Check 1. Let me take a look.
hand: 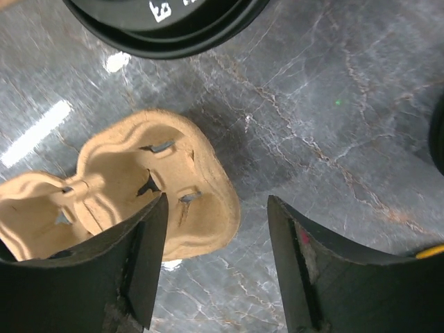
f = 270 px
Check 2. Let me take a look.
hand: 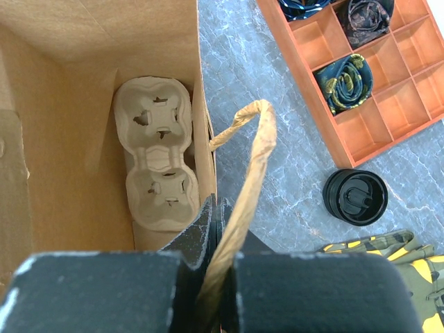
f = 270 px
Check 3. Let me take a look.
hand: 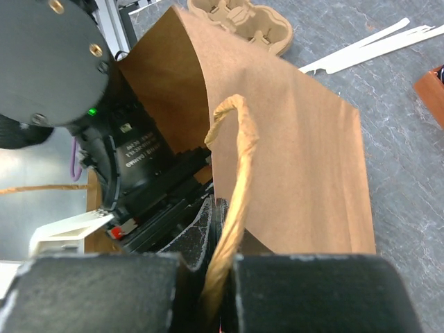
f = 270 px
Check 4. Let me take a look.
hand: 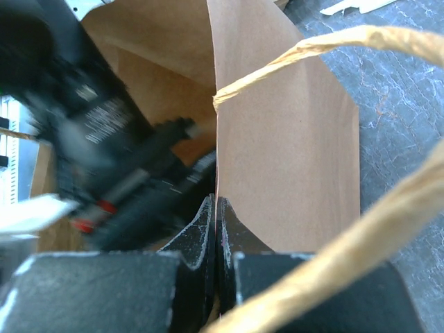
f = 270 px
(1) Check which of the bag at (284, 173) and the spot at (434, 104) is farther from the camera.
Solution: The spot at (434, 104).
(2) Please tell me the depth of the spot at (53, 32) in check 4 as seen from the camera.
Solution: 14.1 centimeters.
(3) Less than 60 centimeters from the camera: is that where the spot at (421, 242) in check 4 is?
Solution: Yes.
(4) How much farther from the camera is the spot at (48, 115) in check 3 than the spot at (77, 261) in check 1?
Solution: 5.6 centimeters.
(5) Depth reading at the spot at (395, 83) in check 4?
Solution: 37.4 centimeters.
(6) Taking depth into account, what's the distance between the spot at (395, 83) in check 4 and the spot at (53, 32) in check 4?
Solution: 40.8 centimeters.
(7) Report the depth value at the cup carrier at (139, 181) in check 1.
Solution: 21.5 centimeters.
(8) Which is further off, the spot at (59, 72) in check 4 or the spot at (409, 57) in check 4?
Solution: The spot at (409, 57) in check 4.
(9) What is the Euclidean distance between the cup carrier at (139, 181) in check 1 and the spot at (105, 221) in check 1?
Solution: 3.9 centimeters.
